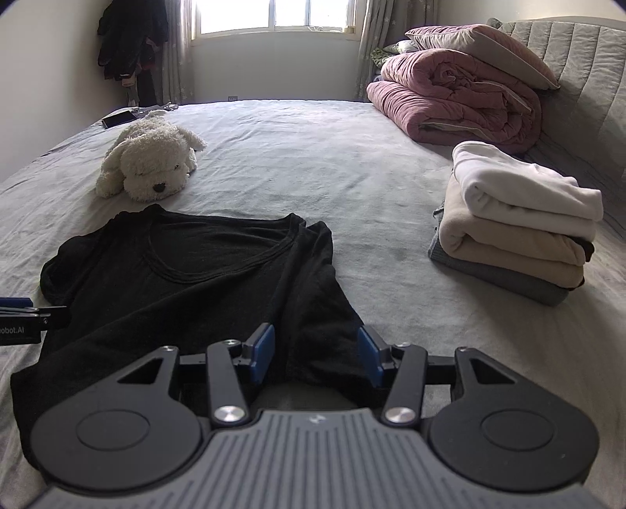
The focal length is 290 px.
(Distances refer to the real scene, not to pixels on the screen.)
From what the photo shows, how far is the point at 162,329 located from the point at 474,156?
392mm

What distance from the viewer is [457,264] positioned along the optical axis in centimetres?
31.2

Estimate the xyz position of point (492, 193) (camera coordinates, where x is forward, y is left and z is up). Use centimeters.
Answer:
(24.9, -17.9, 6.7)

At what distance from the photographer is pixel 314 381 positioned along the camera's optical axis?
195 mm

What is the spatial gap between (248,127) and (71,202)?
539mm

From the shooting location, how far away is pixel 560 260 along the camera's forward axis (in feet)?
0.773

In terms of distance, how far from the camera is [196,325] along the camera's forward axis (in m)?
0.234

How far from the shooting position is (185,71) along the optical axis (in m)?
1.879

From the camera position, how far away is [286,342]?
215mm

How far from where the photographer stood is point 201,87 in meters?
2.049

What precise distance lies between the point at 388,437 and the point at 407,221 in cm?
37.1

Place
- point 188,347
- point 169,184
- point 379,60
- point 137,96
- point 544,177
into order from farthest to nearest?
point 137,96 > point 379,60 > point 169,184 > point 544,177 > point 188,347

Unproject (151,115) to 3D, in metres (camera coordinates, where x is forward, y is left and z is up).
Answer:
(0.510, 0.361, 0.318)

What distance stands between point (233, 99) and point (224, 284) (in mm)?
2406

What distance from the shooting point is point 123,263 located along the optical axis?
0.947 feet

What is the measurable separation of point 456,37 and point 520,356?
93.5cm

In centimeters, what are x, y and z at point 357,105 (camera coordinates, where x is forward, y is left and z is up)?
(119.5, -19.4, 70.8)

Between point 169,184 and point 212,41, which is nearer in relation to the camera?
point 169,184

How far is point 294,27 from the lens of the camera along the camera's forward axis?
1.848m

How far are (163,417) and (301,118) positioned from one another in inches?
38.68

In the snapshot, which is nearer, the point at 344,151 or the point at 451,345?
the point at 451,345

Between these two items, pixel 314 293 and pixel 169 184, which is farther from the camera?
pixel 169 184

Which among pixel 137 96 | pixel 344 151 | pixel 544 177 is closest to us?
pixel 544 177
